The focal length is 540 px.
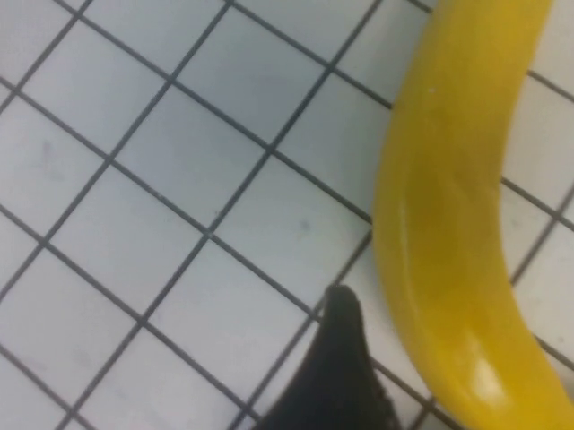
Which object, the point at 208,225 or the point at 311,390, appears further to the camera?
the point at 208,225

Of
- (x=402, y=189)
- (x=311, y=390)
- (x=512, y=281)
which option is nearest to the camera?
(x=311, y=390)

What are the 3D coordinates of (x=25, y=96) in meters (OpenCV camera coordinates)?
(-0.104, -0.053, 0.221)

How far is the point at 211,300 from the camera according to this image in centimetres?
20.1

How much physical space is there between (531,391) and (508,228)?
6.2 centimetres

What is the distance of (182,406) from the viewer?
0.641 ft

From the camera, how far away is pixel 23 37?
225mm

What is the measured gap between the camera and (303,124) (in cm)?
21.1

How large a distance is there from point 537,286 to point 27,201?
0.19m

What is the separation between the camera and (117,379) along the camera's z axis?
0.652ft

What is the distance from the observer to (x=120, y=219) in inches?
8.23

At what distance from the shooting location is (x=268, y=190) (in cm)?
20.7

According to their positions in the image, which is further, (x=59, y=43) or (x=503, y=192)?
(x=59, y=43)

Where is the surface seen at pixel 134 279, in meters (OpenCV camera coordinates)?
(-0.057, 0.020, 0.205)

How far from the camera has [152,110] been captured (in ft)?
0.71

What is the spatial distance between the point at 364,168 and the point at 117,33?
4.53 inches

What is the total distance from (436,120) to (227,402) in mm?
119

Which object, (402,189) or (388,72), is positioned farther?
(388,72)

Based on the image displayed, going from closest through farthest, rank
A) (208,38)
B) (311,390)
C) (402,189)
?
1. (311,390)
2. (402,189)
3. (208,38)

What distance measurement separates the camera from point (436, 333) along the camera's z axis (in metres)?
0.16

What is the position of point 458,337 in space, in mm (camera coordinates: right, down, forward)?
(51, 32, 160)

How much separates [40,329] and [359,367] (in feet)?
0.52

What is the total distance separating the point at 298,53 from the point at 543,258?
120 mm
